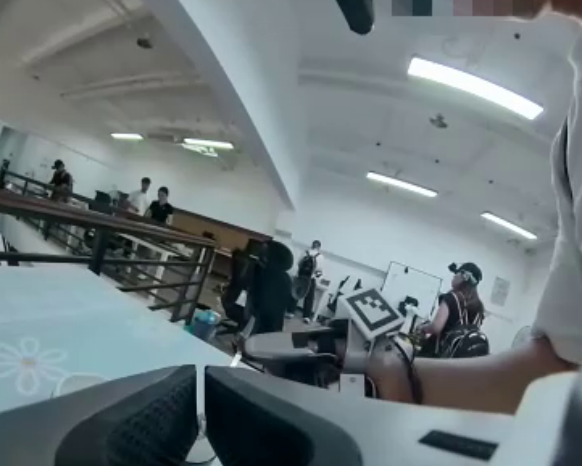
measured depth of the spot at (x=311, y=155) (m): 5.4
sensor-to-spot at (x=147, y=121) distance (m): 5.0
spatial distance the spot at (x=94, y=110) to the spot at (x=311, y=155) (m): 5.4
less depth (the spot at (x=94, y=110) vs the spot at (x=363, y=295)): spot at (x=363, y=295)
lens-to-spot at (x=374, y=120) distance (m): 3.8
